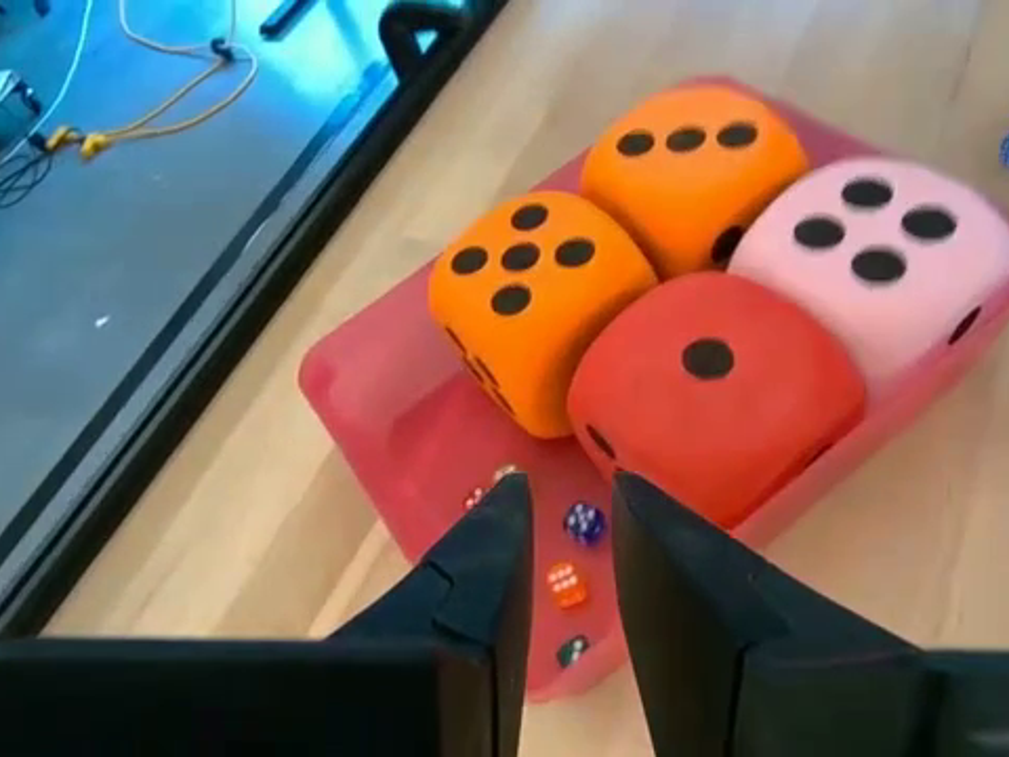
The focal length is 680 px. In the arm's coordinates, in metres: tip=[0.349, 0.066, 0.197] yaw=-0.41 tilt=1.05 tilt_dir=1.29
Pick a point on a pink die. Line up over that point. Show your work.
Pink die: pixel (879, 242)
Going straight down, the gripper lands at: (642, 750)
Gap right in the picture ≈ 0.111 m
Gap up in the picture ≈ 0.140 m
Picture right, in the arm's axes = (cos(yaw), sin(yaw)) = (cos(-0.41), sin(-0.41)) = (0.917, -0.399)
Picture up, in the arm's axes = (-sin(yaw), cos(yaw)) = (0.399, 0.917)
Move = gap right * picture right + gap up * picture up = 0.111 * (0.917, -0.399) + 0.140 * (0.399, 0.917) = (0.158, 0.084) m
Goal = tip + move = (0.349, 0.066) + (0.158, 0.084) = (0.507, 0.150) m
Length of the move = sqrt(0.158^2 + 0.084^2) = 0.179 m
Lined up to begin with (within 0.02 m)? 0.179 >= 0.02, so no
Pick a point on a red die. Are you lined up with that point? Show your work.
Red die: pixel (715, 392)
Going straight down, the gripper lands at: (642, 750)
Gap right in the picture ≈ 0.042 m
Gap up in the picture ≈ 0.086 m
Picture right, in the arm's axes = (cos(yaw), sin(yaw)) = (cos(-0.41), sin(-0.41)) = (0.917, -0.399)
Picture up, in the arm's axes = (-sin(yaw), cos(yaw)) = (0.399, 0.917)
Move = gap right * picture right + gap up * picture up = 0.042 * (0.917, -0.399) + 0.086 * (0.399, 0.917) = (0.073, 0.062) m
Goal = tip + move = (0.349, 0.066) + (0.073, 0.062) = (0.422, 0.128) m
Length of the move = sqrt(0.073^2 + 0.062^2) = 0.096 m
Lined up (within 0.02 m)? 0.096 >= 0.02, so no
